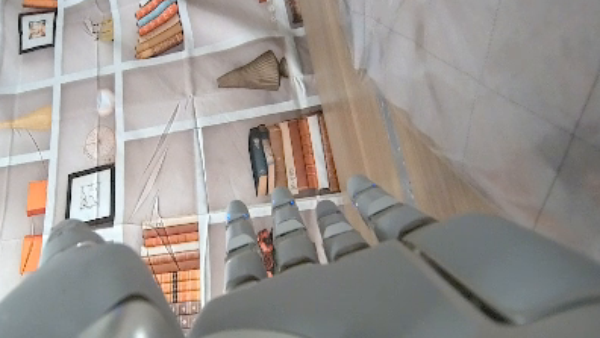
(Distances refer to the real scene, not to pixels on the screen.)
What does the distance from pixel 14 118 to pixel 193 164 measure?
415 mm

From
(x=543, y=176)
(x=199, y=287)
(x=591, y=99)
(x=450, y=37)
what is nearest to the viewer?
(x=591, y=99)

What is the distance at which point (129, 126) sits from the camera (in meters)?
0.61

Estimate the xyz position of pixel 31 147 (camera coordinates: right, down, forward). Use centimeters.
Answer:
(-54.2, -4.1, 59.1)

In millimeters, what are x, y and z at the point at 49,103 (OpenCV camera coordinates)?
(-525, -127, 624)

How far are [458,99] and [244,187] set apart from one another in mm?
422

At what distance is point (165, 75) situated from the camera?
2.128 feet

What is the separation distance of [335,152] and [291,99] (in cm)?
13.7

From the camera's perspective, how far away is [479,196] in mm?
202

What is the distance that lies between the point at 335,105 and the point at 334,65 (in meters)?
0.05

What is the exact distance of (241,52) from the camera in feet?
2.18

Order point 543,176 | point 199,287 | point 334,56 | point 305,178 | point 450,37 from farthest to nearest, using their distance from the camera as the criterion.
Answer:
1. point 305,178
2. point 199,287
3. point 334,56
4. point 450,37
5. point 543,176

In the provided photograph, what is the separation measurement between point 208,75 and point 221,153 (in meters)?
0.16

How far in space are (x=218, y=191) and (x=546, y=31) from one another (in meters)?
0.49

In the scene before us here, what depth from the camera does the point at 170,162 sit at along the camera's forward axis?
587 millimetres

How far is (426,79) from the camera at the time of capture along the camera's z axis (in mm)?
225

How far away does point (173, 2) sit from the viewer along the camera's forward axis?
69.6 centimetres

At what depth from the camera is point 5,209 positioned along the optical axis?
1.798 ft

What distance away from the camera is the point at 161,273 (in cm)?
52.3

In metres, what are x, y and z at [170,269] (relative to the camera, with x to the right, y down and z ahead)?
(-0.217, 0.153, 0.526)

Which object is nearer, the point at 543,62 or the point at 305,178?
the point at 543,62

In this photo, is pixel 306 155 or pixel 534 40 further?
pixel 306 155
